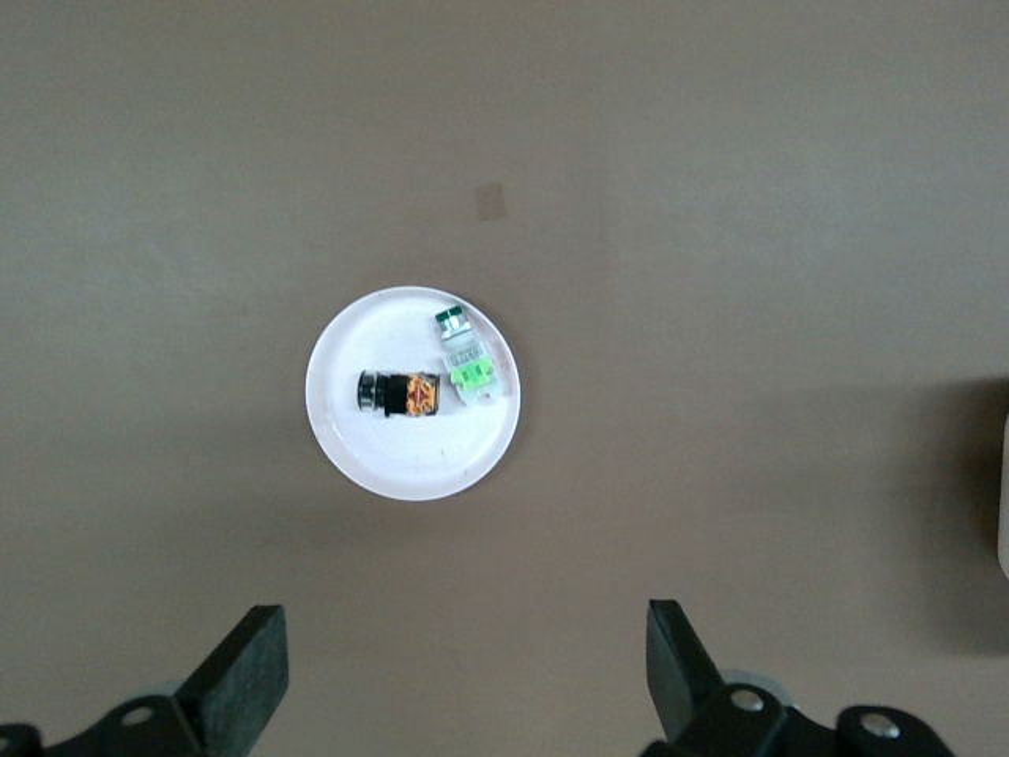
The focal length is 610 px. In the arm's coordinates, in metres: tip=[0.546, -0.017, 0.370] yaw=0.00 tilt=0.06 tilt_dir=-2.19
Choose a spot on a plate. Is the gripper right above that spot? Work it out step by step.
Plate: at (404, 458)
Spot straight below the gripper: (513, 397)
Offset right in the picture: about -0.099 m
Offset up in the picture: about -0.054 m
Picture right, in the arm's axes = (cos(yaw), sin(yaw)) = (cos(0.00), sin(0.00)) = (1.000, 0.000)
Picture up, in the arm's axes = (-sin(yaw), cos(yaw)) = (0.000, 1.000)
Move = offset right * picture right + offset up * picture up = -0.099 * (1.000, 0.000) + (-0.054) * (0.000, 1.000) = (-0.099, -0.054) m
Target = tip + move = (0.546, -0.017) + (-0.099, -0.054) = (0.447, -0.071) m
Length of the move = sqrt((-0.099)^2 + (-0.054)^2) = 0.113 m
Lined up (within 0.02 m)? 0.113 >= 0.02, so no
